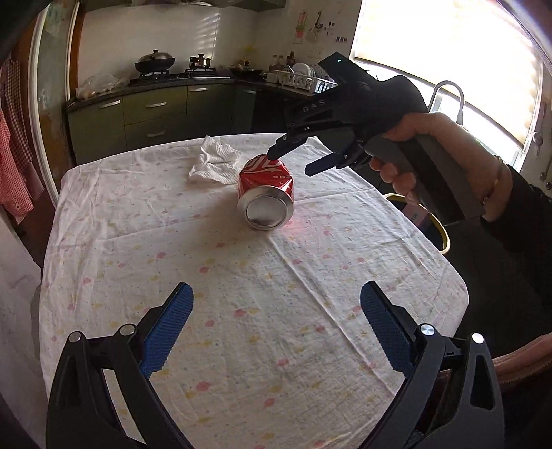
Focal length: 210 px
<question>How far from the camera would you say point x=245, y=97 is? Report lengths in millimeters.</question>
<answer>Around 1322 millimeters.</answer>
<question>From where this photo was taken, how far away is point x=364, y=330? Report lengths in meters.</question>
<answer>Estimated at 0.184 meters.</answer>
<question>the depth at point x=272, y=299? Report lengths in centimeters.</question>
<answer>About 19.8 centimeters from the camera.</answer>
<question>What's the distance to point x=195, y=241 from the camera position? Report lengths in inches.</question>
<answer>Estimated at 9.2 inches.</answer>
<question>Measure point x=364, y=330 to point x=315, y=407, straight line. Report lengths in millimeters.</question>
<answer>Looks like 93 millimeters.</answer>
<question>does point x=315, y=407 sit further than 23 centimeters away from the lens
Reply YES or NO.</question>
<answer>NO</answer>
